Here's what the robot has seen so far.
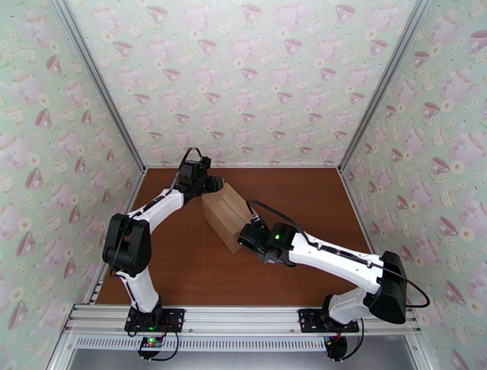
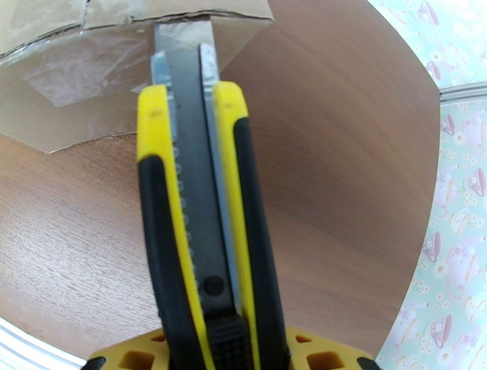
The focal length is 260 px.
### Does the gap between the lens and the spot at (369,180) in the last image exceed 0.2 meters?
yes

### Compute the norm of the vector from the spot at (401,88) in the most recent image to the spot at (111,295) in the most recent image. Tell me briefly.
That's roughly 0.522 meters.

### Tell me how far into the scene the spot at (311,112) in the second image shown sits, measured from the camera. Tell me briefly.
0.268 meters or so.

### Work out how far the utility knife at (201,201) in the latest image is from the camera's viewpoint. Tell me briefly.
The camera is 0.063 meters from the utility knife at (201,201) in the latest image.

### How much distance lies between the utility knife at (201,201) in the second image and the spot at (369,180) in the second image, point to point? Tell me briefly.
~0.313 meters

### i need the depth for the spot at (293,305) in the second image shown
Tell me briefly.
Maybe 0.274 meters.

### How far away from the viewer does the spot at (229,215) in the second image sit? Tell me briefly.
Around 0.062 meters.

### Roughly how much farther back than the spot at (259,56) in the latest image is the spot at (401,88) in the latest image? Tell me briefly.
The gap is 0.102 meters.

